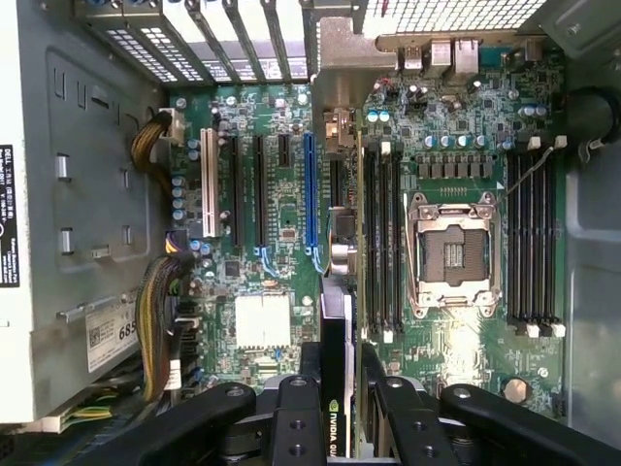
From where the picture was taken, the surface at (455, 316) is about 31.5 centimeters away.
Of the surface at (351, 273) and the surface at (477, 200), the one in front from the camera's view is the surface at (351, 273).
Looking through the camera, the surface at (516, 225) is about 30.7 centimeters away.
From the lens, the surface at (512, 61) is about 29.9 centimeters away.
